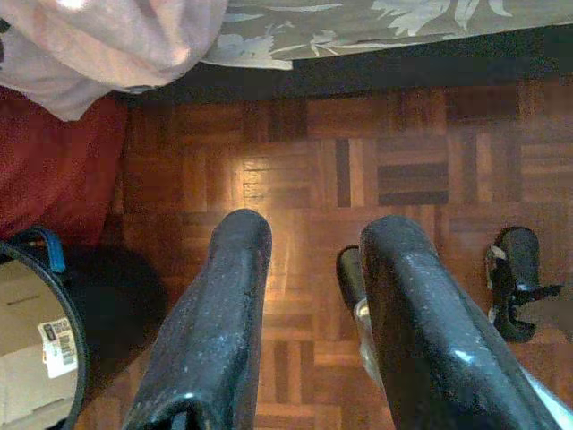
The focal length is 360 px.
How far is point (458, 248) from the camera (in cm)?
64.5
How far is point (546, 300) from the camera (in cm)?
53.7
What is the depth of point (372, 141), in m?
0.66
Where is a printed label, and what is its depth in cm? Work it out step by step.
Location: (60, 354)
Opposite edges: (53, 320), (63, 373)
Size in the image = sqrt((63 - 53)**2 + (373 - 320)**2) = 54 px
Physical size ~ 8.5 cm
Depth = focal length * physical size / size in the image = 360 * 8.5 / 54 = 56.7 cm
